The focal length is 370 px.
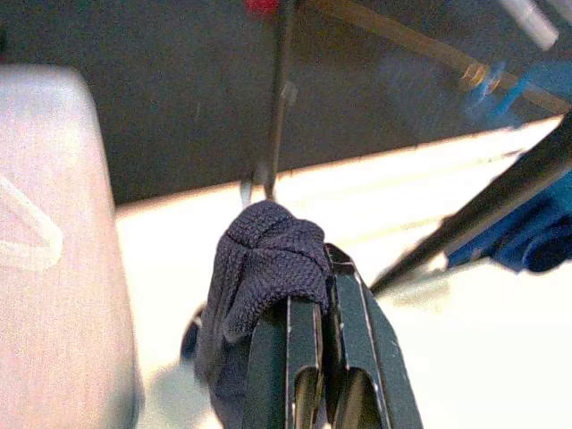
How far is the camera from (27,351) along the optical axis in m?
0.369

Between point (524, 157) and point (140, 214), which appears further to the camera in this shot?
point (140, 214)

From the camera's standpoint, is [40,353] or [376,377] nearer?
[376,377]

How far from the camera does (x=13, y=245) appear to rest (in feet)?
1.370

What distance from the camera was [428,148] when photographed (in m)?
1.038

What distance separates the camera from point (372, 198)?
3.068ft

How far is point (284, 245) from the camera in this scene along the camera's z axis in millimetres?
87

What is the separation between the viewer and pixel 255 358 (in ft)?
0.230

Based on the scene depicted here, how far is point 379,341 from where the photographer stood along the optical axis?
7.1cm

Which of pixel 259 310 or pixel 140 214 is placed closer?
pixel 259 310

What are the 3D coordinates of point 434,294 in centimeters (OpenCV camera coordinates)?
(33.0, 18.2, 83.5)

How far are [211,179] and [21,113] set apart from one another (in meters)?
0.446

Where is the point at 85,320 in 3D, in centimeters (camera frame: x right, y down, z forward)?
(-22.5, 11.5, 39.6)

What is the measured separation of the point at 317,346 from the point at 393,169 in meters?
0.975

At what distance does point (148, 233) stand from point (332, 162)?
0.498 meters

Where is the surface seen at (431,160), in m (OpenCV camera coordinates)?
(0.392, -0.154, 1.016)

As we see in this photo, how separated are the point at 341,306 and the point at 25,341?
0.425 m

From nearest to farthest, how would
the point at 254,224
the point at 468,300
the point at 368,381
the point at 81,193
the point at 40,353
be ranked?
the point at 368,381 < the point at 254,224 < the point at 40,353 < the point at 81,193 < the point at 468,300

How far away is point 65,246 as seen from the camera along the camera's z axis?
430 mm

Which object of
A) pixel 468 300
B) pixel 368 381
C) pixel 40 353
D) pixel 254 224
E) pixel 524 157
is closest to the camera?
pixel 368 381

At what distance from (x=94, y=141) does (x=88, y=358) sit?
314 mm

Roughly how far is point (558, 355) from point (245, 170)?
835mm

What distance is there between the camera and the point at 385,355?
2.74 inches
